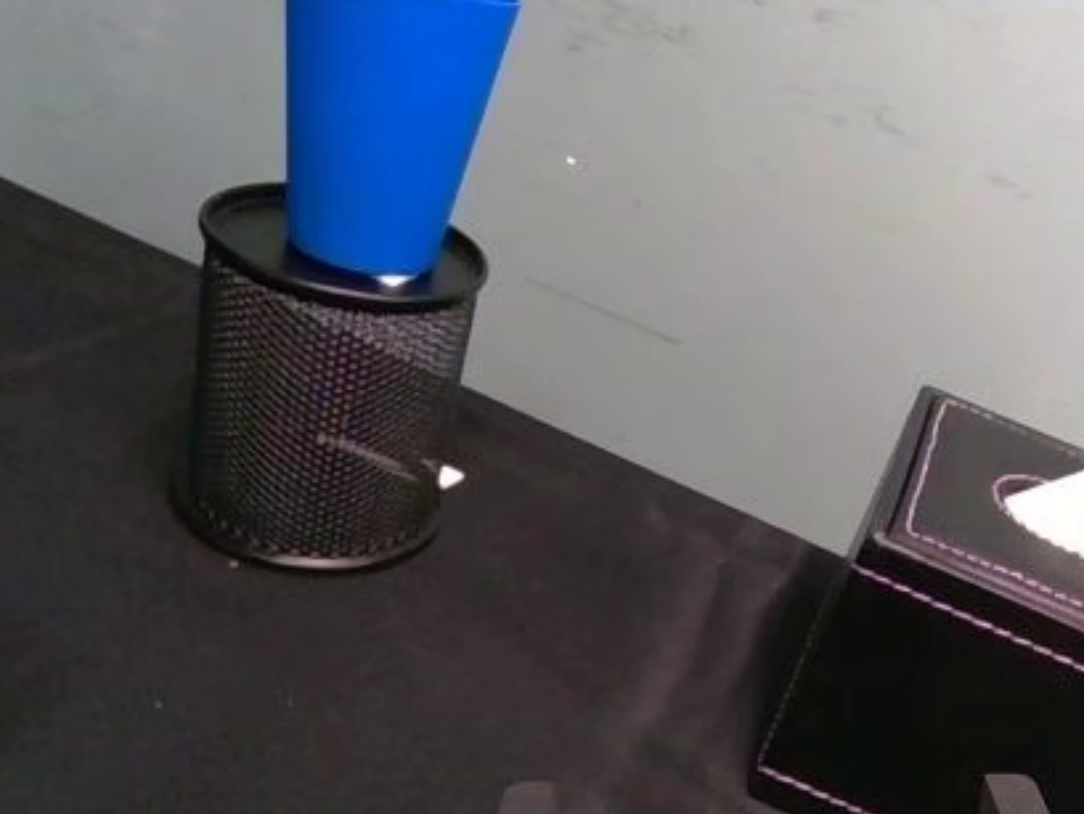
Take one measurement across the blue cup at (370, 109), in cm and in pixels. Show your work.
Actual size ~ 5.1 cm
Edges: (287, 83), (473, 143)
Size in the image = sqrt((473 - 287)**2 + (143 - 83)**2) = 195 px
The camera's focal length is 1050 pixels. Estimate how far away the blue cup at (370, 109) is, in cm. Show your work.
Distance from the camera = focal length * actual size / size in the image = 1050 * 5.1 / 195 = 27.5 cm
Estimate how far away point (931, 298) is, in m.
0.65
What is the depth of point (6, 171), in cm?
88.2
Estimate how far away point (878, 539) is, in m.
0.26
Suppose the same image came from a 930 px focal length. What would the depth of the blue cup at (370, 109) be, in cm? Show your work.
Distance from the camera = focal length * actual size / size in the image = 930 * 5.1 / 195 = 24.3 cm
